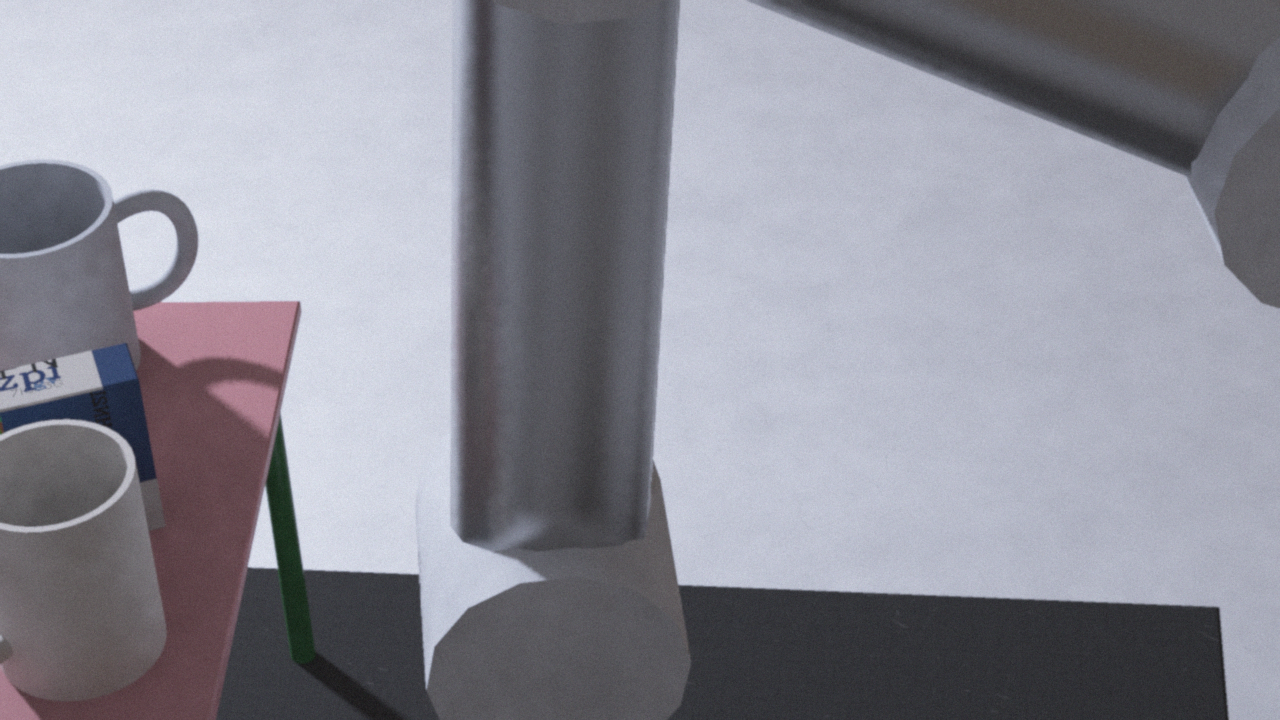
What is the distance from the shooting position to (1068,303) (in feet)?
9.051

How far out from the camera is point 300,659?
1434mm

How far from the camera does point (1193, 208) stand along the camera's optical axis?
2.875m

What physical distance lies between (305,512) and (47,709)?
4.676ft

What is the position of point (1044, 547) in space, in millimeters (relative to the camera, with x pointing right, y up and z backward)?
(347, -161, -2484)

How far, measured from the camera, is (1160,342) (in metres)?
2.705

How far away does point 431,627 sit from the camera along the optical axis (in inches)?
44.74

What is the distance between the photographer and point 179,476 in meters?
1.243

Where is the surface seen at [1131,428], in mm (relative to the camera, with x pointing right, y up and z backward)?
(443, -62, -2607)

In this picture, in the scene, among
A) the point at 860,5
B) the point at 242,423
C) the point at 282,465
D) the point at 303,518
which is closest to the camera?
the point at 860,5

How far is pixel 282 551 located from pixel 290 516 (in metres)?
0.021

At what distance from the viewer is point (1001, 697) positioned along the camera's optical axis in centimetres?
139.9

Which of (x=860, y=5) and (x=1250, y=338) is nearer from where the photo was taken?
(x=860, y=5)

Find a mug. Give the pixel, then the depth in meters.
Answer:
[79,271], 1.244 meters

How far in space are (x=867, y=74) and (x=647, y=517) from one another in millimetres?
1989

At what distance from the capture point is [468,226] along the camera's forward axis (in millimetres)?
1050

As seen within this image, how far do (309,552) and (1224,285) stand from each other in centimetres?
91.7

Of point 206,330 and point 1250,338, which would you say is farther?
point 1250,338
